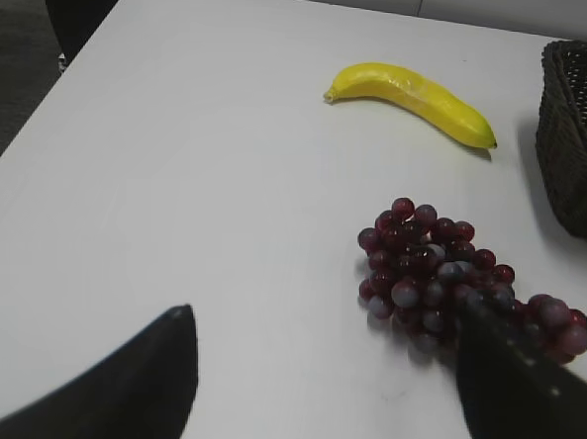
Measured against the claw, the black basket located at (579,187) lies right.
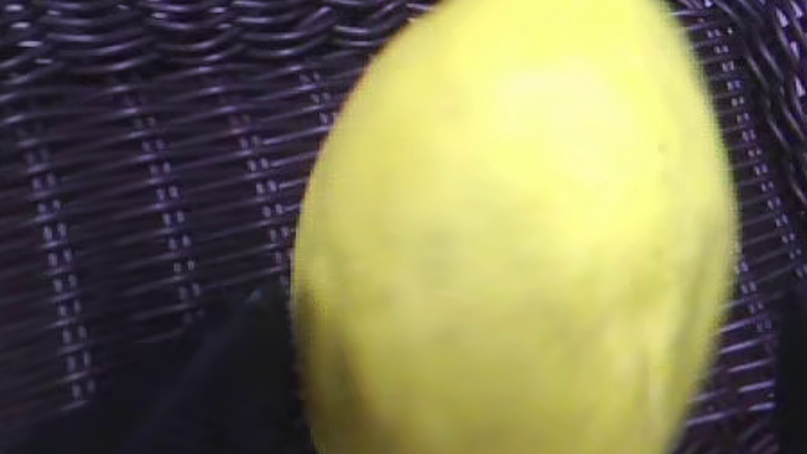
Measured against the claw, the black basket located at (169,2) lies left.
